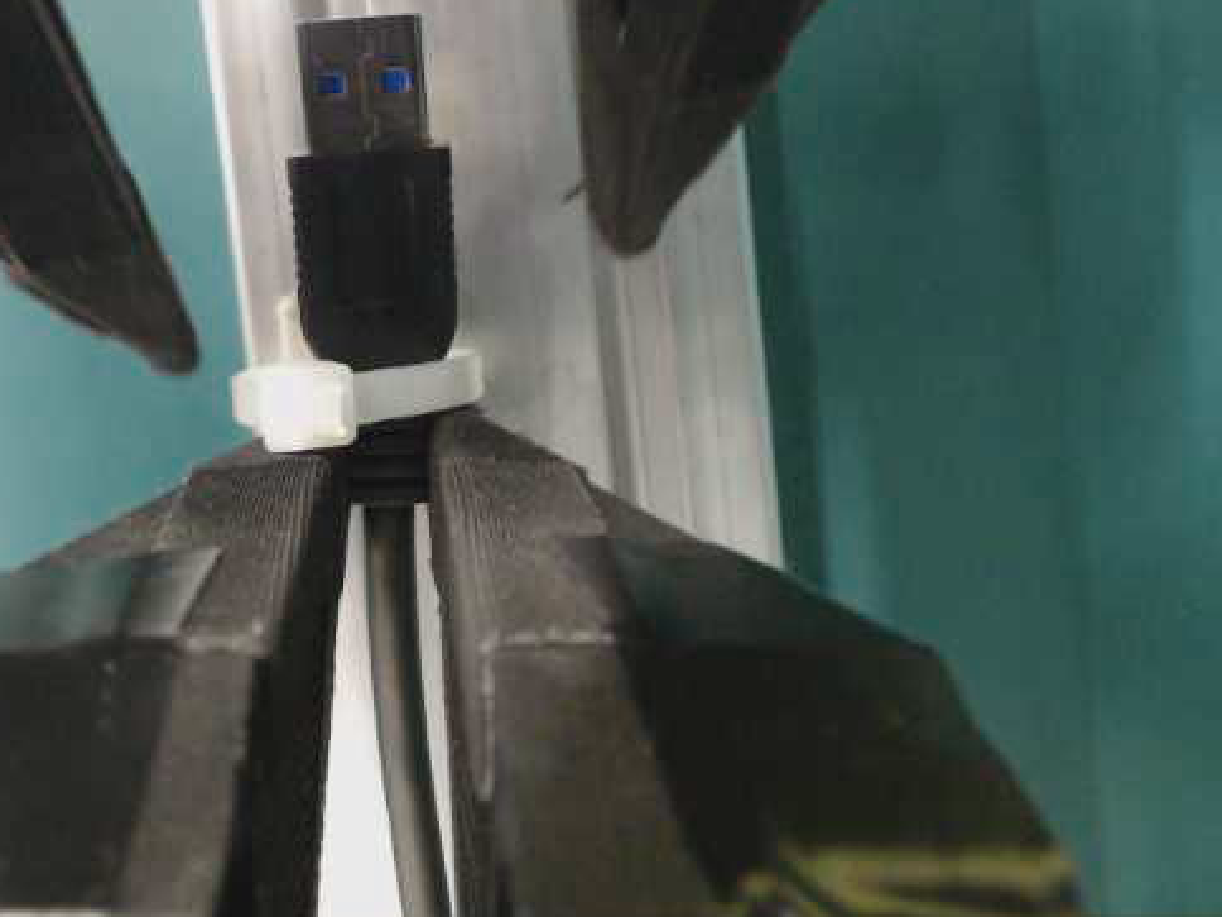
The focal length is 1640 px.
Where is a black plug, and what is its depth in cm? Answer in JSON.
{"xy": [372, 193], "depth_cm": 15.5}
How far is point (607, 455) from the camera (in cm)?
20.0
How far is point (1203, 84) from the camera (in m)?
0.208
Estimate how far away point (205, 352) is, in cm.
21.6
